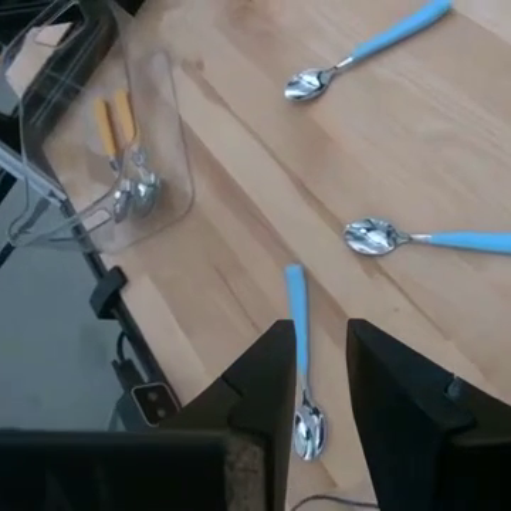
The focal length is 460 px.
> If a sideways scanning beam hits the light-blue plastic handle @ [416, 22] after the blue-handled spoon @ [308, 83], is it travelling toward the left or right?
right
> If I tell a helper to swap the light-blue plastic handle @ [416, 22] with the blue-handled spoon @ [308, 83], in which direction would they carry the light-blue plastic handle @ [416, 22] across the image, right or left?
left
